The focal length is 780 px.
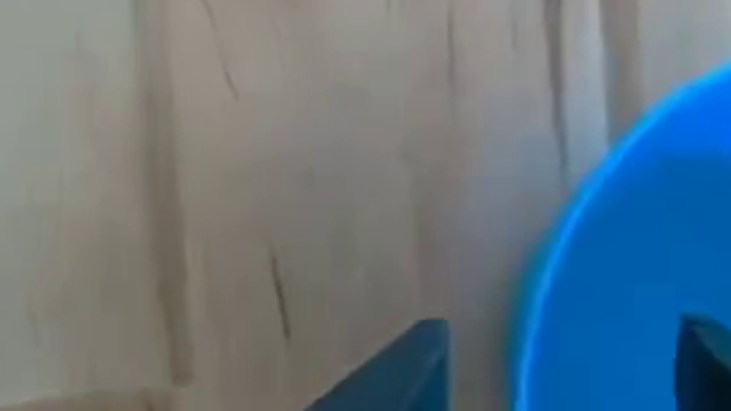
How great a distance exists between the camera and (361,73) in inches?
6.08

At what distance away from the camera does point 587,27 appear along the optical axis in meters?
0.160

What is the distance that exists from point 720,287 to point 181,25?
0.398ft

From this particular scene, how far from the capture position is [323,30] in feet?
0.505

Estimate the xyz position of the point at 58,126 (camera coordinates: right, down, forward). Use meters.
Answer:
(-0.053, -0.014, 0.148)

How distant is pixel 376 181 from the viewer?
0.507 feet

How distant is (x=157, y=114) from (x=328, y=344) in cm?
5.3

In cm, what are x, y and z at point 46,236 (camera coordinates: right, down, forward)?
(-5.5, 0.6, 14.8)

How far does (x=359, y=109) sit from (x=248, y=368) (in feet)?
0.176

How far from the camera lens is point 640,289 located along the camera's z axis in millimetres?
157

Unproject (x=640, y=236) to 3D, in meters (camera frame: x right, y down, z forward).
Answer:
(0.058, 0.007, 0.157)

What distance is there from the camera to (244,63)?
0.152m

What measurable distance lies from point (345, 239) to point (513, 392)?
0.145 ft

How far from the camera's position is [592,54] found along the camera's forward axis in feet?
0.525

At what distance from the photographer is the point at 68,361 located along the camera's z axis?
0.485ft

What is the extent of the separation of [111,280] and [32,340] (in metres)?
0.017

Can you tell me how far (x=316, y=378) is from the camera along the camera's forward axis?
152 millimetres

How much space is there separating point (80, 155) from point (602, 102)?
10.2 centimetres
